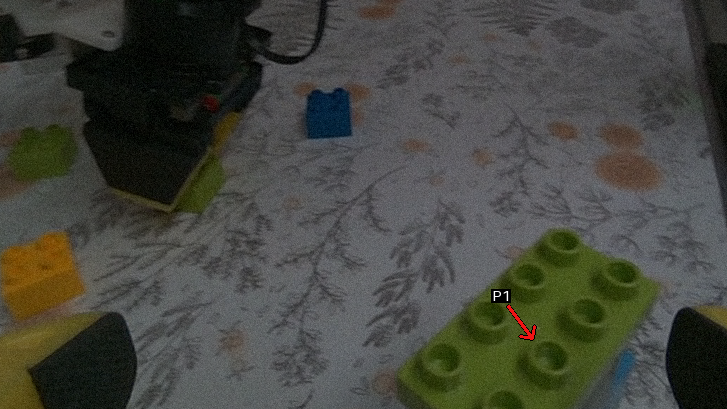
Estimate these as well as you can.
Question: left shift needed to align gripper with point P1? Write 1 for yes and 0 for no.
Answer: 0

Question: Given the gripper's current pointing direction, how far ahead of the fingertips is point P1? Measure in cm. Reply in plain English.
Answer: I'd say 2.3 cm.

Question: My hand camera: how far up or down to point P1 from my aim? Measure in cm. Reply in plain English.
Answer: Moving 2.5 cm down aligns it.

